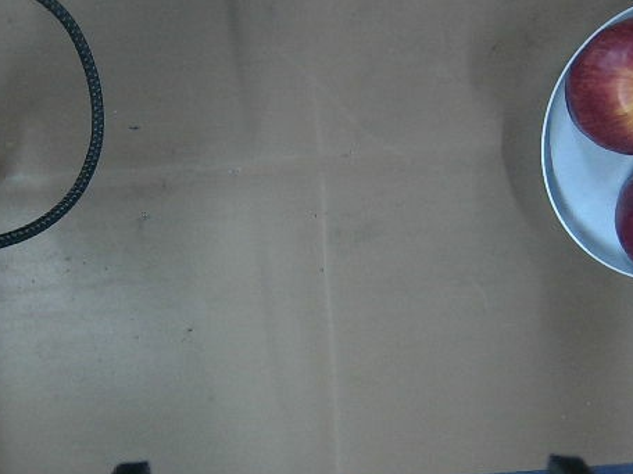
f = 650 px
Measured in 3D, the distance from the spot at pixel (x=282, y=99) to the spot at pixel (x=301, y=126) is two centimetres.
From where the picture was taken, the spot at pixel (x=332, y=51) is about forty-two centimetres away.
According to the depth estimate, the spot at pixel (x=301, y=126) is forty-three centimetres from the camera.
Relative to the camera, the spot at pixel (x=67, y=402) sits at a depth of forty-five centimetres.
